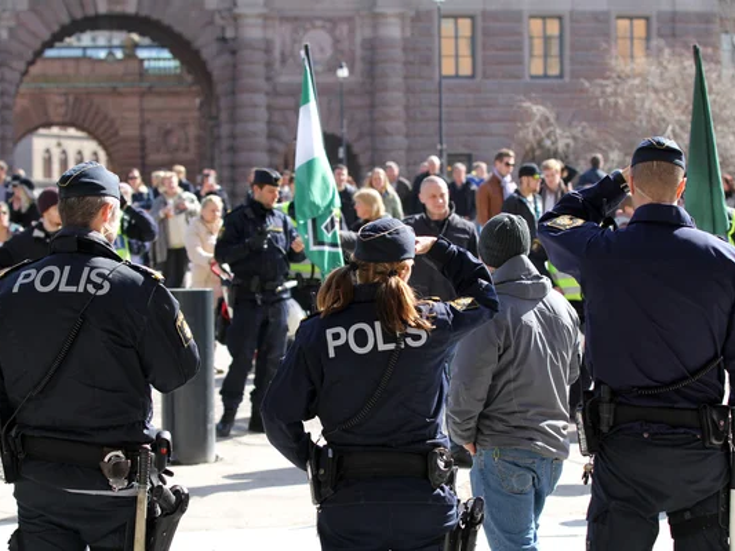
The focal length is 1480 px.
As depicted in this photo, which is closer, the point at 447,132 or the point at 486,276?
the point at 486,276

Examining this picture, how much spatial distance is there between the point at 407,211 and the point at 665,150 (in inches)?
661

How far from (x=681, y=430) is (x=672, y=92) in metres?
33.8

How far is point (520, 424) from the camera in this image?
634cm

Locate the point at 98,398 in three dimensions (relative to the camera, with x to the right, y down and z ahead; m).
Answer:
(-0.94, 0.43, 5.19)

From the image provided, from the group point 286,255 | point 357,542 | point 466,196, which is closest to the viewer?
point 357,542

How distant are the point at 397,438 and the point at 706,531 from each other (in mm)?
1192

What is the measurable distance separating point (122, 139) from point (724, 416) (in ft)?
190

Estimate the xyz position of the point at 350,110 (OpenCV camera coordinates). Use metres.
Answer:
(-0.45, -4.44, 39.91)

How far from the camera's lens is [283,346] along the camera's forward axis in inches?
458

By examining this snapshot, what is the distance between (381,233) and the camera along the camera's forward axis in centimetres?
519

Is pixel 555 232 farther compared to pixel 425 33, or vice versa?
pixel 425 33

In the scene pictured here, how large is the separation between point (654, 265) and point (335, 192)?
685cm

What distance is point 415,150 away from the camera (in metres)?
40.3

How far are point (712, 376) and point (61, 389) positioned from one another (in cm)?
233

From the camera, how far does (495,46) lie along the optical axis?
1592 inches

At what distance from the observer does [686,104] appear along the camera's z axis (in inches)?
1500

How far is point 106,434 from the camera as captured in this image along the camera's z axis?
5205 millimetres

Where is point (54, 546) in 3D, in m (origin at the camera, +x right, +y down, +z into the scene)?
(-1.09, 0.94, 5.14)

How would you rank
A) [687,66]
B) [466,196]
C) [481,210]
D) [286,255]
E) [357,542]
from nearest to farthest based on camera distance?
[357,542], [286,255], [481,210], [466,196], [687,66]

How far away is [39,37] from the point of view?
39.0m

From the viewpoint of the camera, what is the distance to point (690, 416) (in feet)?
17.3

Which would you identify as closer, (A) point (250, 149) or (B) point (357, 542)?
(B) point (357, 542)
